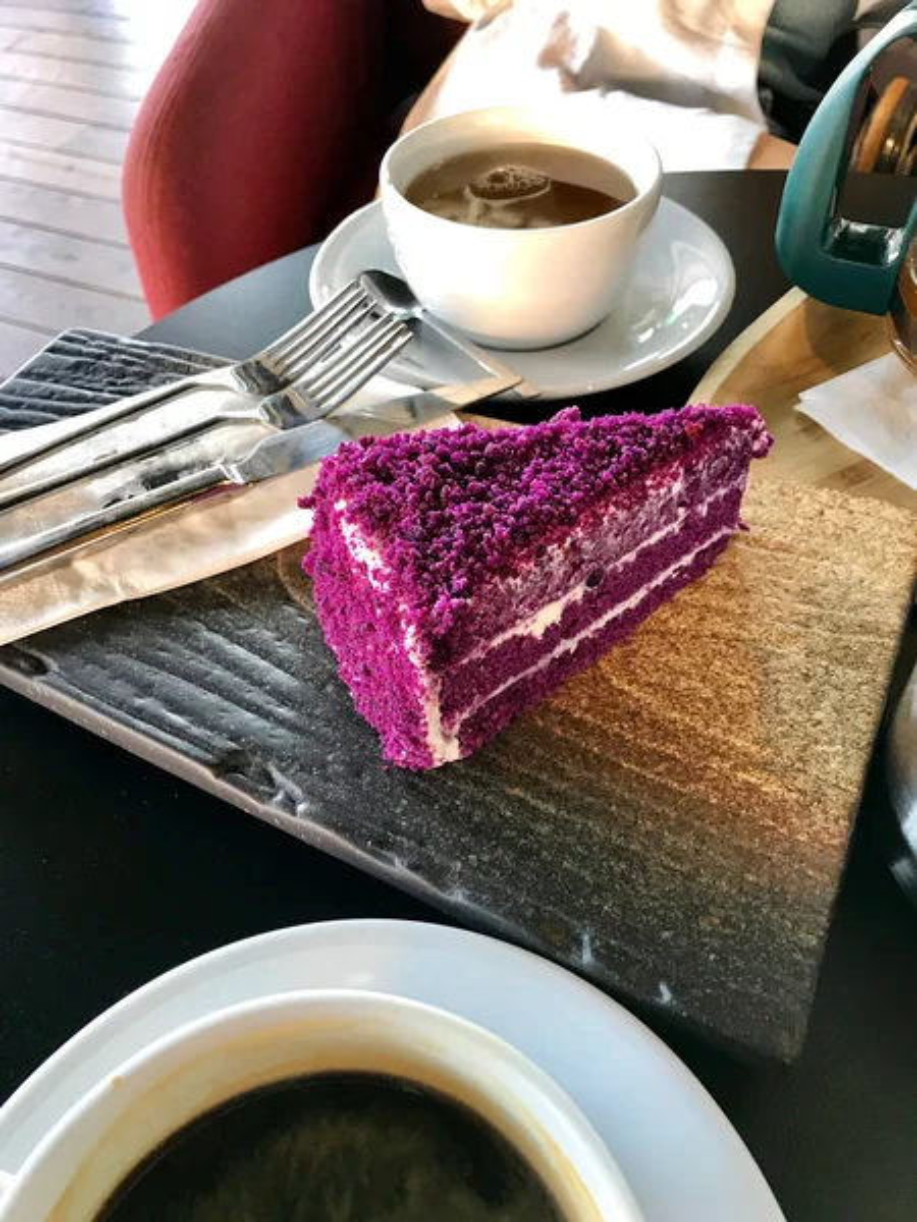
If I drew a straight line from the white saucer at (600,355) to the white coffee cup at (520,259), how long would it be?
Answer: 5.0 cm
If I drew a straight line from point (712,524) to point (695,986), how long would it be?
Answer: 14.9 cm
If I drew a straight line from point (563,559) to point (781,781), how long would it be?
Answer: 8.4 cm
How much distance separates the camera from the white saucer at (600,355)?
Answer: 54.1 cm
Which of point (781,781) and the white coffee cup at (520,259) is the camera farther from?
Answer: the white coffee cup at (520,259)
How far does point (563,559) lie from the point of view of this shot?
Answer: 44.6 cm
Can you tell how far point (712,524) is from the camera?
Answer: 48.4 cm
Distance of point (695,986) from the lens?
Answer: 39.5 cm
